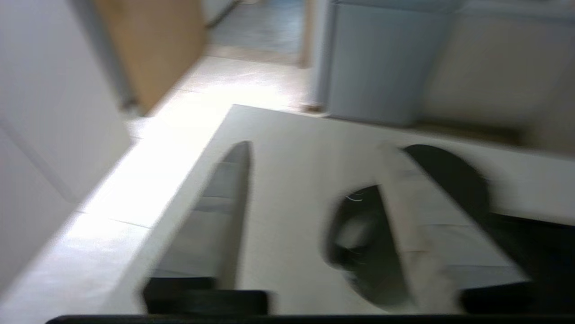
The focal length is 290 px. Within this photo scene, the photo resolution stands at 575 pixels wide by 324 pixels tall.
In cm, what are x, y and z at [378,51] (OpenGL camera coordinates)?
(47.8, 58.6, -148.0)

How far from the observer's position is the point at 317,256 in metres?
0.51

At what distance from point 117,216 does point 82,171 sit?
27.5 cm

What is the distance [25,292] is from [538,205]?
1.78 meters

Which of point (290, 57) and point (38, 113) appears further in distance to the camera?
point (290, 57)

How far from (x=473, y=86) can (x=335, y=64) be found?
803mm

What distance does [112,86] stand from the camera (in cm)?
166.0

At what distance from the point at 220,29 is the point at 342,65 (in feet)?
5.42

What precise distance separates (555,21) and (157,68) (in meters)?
2.15

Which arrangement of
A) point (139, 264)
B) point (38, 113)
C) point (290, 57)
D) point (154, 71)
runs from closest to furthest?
point (139, 264) < point (38, 113) < point (154, 71) < point (290, 57)

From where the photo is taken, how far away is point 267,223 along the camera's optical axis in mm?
546

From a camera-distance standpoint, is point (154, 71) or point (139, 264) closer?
point (139, 264)

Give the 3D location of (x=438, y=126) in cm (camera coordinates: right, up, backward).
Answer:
(97.0, 25.1, -182.7)

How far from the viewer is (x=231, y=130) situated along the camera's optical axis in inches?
28.26

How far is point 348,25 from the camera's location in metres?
1.40

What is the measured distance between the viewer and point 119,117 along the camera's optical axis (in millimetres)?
1550

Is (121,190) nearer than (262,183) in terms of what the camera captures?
No

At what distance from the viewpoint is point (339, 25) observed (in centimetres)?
140.9

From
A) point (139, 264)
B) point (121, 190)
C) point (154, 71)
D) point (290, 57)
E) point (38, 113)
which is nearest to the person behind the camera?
point (139, 264)

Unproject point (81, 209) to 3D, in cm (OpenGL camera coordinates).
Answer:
(-102.2, -21.3, -144.3)

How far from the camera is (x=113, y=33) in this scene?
148.2 cm

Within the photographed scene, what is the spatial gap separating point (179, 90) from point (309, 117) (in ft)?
5.32

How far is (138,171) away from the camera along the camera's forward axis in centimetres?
160.1
